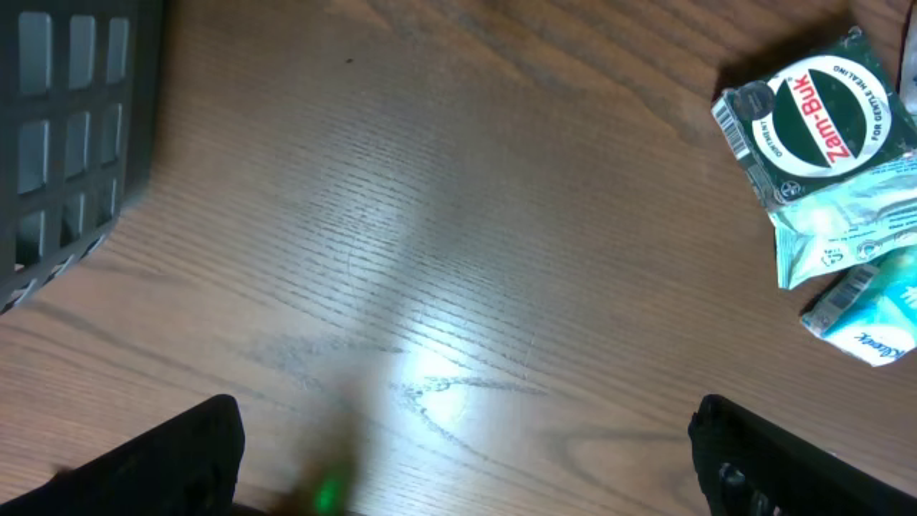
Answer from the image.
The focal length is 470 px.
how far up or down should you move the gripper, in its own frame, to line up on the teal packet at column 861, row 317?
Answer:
0.071m down
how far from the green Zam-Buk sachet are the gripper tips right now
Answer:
Approximately 0.225m
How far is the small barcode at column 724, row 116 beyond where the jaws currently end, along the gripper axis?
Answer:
Approximately 0.168m
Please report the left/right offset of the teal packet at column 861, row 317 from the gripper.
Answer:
0.225m to the right
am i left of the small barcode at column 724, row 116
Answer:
Yes
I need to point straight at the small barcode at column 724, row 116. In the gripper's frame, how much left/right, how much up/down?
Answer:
0.132m to the right, then 0.035m up
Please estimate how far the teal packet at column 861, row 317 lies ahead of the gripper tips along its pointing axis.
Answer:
Approximately 0.147m
